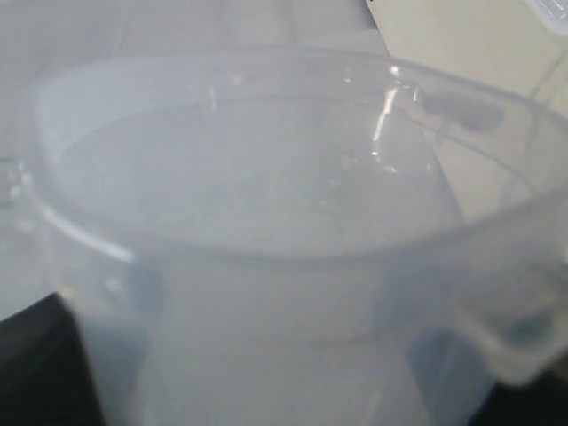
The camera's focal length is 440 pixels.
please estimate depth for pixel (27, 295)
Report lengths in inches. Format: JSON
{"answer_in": 18.3}
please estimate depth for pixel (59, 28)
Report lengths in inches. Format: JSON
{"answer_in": 26.4}
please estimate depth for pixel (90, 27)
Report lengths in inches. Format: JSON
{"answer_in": 26.3}
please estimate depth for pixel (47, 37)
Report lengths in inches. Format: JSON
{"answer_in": 25.8}
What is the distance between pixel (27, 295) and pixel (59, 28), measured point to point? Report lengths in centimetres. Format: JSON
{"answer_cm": 41.7}
